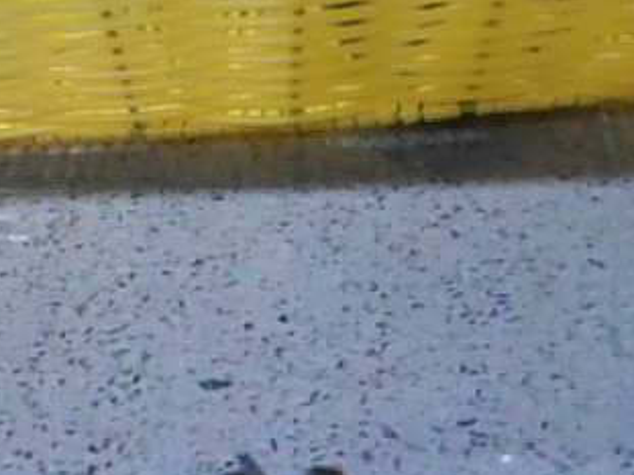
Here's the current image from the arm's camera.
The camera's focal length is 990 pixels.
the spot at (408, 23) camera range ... 8.5in
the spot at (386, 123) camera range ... 9.8in
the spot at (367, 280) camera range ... 8.4in
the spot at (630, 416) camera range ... 7.1in
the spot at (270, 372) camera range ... 7.6in
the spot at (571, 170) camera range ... 9.7in
